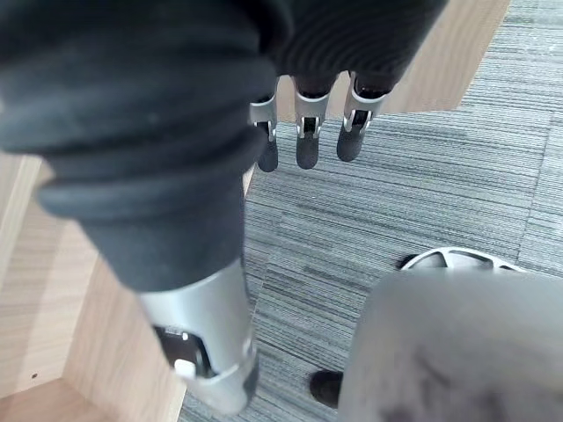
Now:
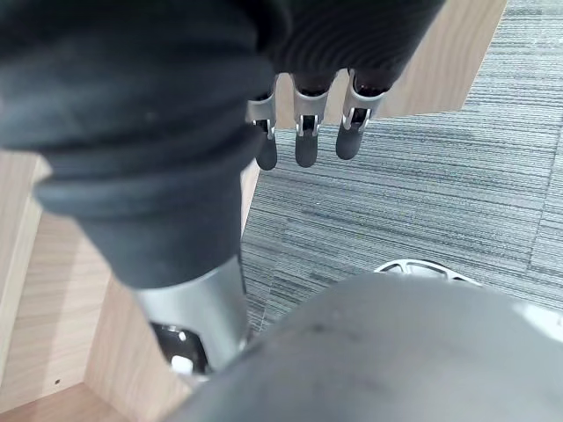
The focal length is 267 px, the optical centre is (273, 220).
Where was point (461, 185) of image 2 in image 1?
[454, 183]
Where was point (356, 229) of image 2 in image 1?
[351, 224]
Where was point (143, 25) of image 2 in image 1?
on the gripper
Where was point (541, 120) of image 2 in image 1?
[531, 122]
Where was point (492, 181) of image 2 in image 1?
[483, 179]
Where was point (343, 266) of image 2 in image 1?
[337, 260]
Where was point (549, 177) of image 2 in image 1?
[537, 177]
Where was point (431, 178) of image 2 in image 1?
[426, 175]
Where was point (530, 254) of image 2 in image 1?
[518, 250]
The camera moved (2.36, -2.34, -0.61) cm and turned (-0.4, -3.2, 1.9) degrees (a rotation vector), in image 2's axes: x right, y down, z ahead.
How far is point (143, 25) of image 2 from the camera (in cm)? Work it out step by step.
Same point in image 1: it moves with the camera, so can't triangulate
Depth by eye ≈ 4.2 cm
